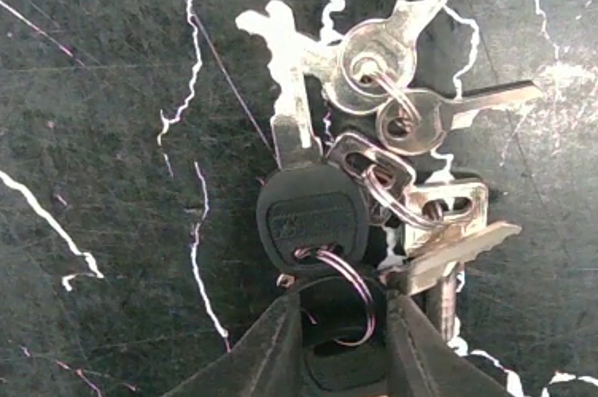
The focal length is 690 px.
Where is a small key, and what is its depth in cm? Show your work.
Position in the image: (431, 265)
Edges: (398, 288), (503, 222)
Size in the image = √((503 − 398)² + (288 − 222)²) = 124 px
Actual size ≈ 2.6 cm
Distance = focal length × actual size ÷ size in the image = 690 × 2.6 ÷ 124 = 14.5 cm
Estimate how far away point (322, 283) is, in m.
0.14
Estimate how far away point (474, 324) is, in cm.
16.0
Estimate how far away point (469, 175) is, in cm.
14.4
